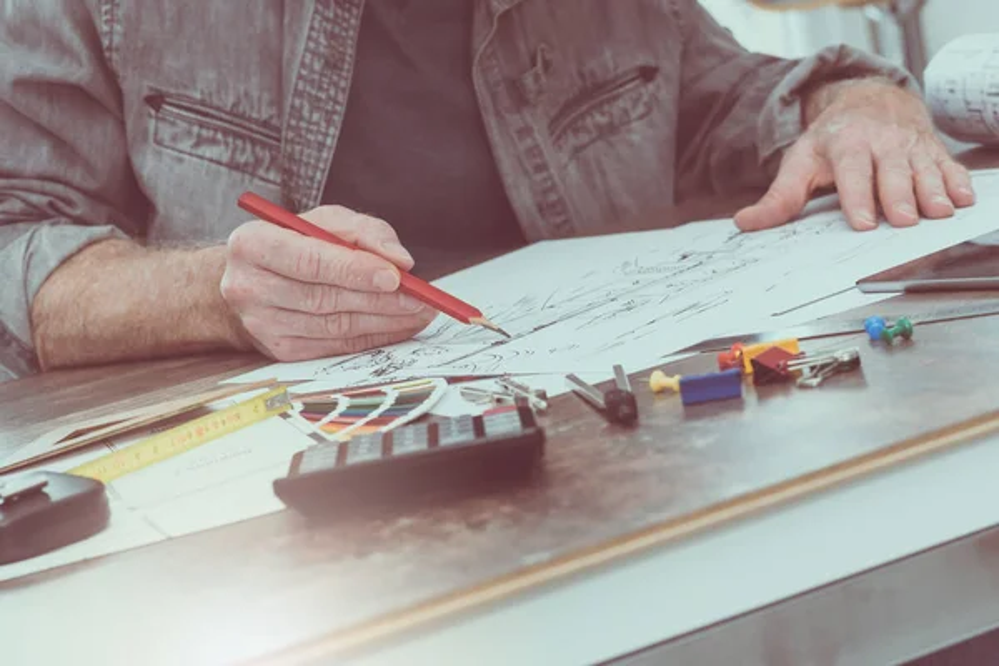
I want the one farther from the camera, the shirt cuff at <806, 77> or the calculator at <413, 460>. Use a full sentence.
Out of the shirt cuff at <806, 77> and the calculator at <413, 460>, the one further from the camera is the shirt cuff.
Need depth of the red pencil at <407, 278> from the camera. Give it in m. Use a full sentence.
The red pencil at <407, 278> appears at a camera distance of 0.986m.
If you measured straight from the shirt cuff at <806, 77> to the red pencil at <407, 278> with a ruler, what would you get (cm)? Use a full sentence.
Measured point to point, the shirt cuff at <806, 77> and the red pencil at <407, 278> are 52.5cm apart.
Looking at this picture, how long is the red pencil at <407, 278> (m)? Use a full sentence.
The maximum extent of the red pencil at <407, 278> is roughly 0.174m.
